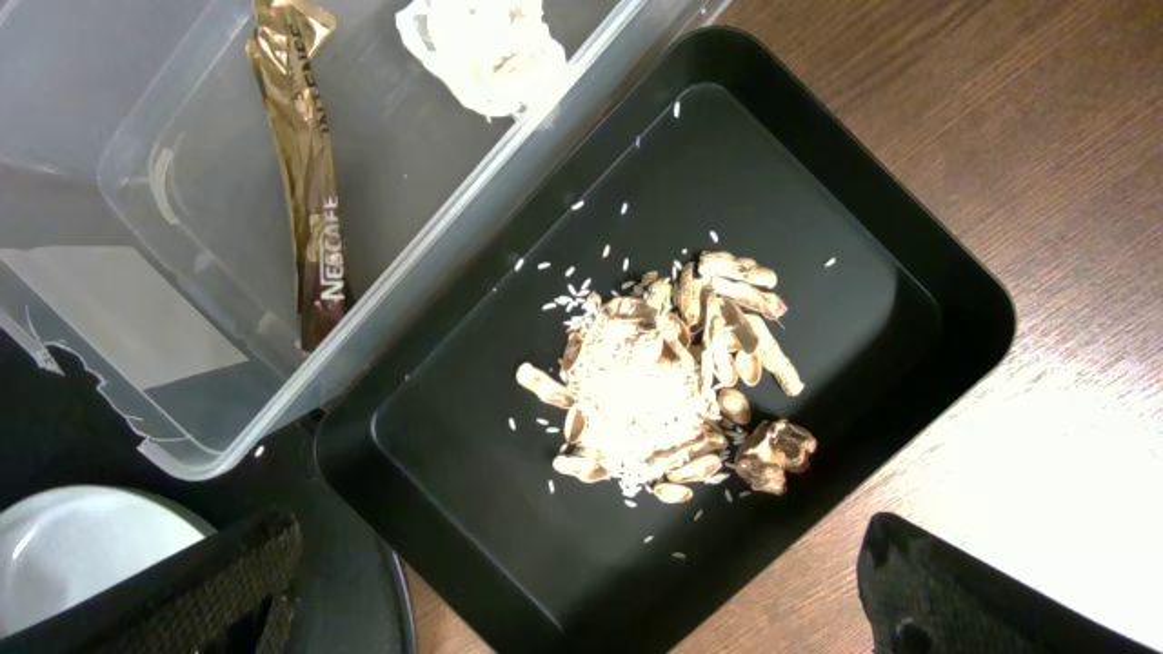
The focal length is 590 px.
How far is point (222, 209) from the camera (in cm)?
30.7
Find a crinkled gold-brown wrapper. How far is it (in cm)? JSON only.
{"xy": [284, 80], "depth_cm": 27.4}
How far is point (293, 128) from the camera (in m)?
0.276
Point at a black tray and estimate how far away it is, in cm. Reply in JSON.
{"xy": [749, 169], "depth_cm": 28.0}
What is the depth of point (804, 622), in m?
0.300
